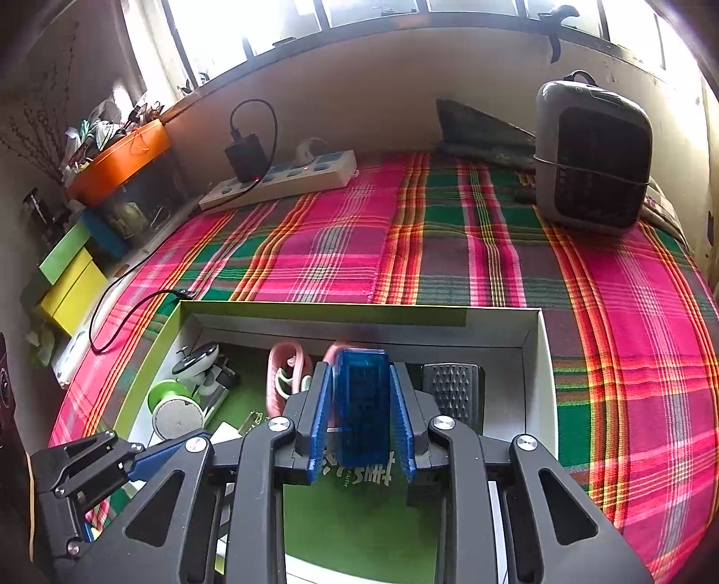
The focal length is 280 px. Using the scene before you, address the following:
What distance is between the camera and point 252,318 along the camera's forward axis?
172 millimetres

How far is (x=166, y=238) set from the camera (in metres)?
0.402

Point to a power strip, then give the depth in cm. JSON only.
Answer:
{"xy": [288, 178], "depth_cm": 33.3}

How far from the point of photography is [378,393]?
0.114 meters

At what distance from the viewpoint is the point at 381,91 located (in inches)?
12.04

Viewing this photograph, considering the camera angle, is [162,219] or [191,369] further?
[162,219]

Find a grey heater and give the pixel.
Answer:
[593, 157]

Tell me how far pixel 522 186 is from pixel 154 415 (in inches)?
14.70

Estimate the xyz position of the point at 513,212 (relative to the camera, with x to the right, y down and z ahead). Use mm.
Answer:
(148, -85, 224)

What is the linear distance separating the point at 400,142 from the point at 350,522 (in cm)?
43.4

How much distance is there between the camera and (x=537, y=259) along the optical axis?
0.180 m

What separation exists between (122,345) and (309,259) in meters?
0.249

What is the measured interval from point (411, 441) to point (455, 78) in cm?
40.4

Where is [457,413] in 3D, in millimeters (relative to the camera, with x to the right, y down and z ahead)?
(42, 47, 104)

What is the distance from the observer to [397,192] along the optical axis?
28.6 cm

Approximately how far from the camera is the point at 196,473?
0.053 m

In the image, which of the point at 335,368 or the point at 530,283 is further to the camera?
the point at 530,283

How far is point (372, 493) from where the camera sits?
108 mm

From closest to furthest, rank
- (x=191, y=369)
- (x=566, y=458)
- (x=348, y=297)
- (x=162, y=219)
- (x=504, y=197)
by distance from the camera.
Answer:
1. (x=566, y=458)
2. (x=191, y=369)
3. (x=348, y=297)
4. (x=504, y=197)
5. (x=162, y=219)
